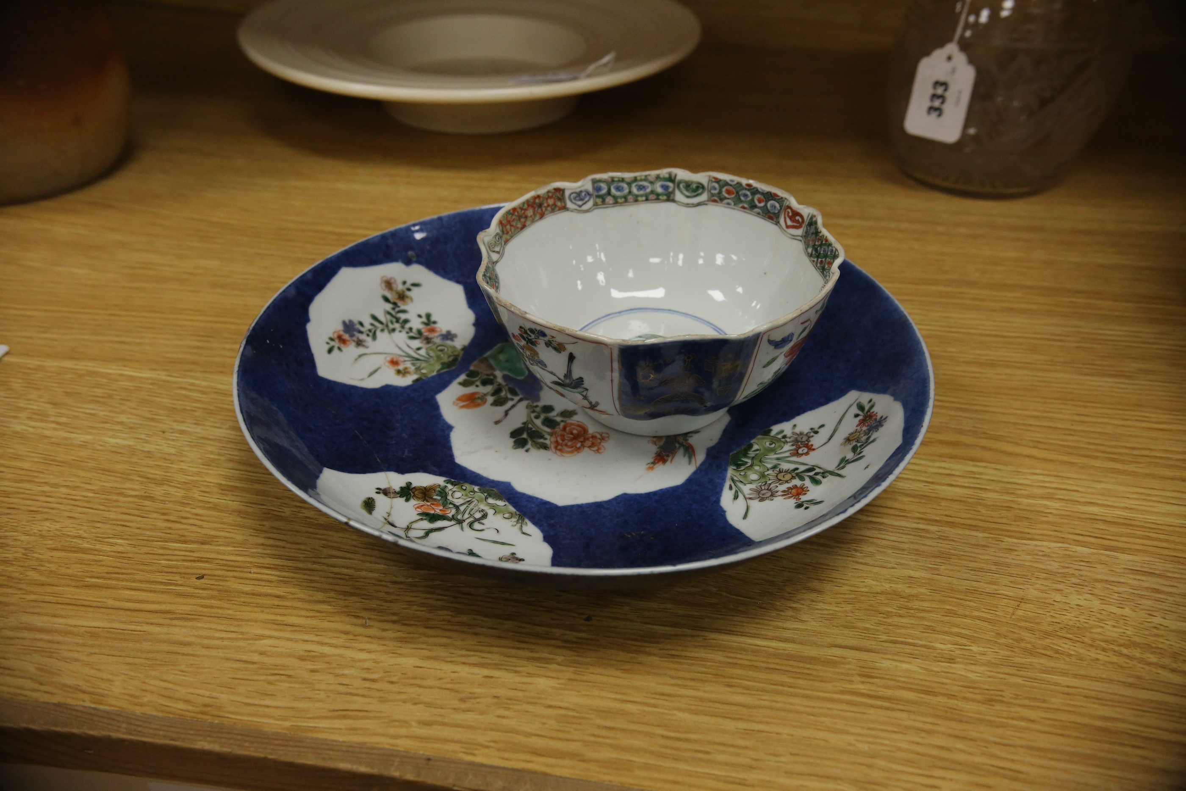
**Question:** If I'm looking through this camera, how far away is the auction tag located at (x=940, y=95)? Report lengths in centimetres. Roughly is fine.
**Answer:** The auction tag located at (x=940, y=95) appears at a camera distance of 56 cm.

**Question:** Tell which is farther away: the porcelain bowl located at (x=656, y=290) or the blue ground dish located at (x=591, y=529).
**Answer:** Out of the porcelain bowl located at (x=656, y=290) and the blue ground dish located at (x=591, y=529), the one further from the camera is the porcelain bowl.

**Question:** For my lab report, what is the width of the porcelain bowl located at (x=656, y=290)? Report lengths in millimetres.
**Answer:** The real-world width of the porcelain bowl located at (x=656, y=290) is close to 145 mm.

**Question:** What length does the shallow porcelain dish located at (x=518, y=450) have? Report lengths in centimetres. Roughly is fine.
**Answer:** The overall length of the shallow porcelain dish located at (x=518, y=450) works out to 25 cm.

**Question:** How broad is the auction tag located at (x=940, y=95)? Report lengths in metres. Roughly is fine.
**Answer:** To fit around the auction tag located at (x=940, y=95), the fingers should spread 0.03 m.

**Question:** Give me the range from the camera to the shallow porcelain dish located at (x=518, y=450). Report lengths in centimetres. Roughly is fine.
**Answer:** From the viewpoint of this photo, the shallow porcelain dish located at (x=518, y=450) is 43 cm away.

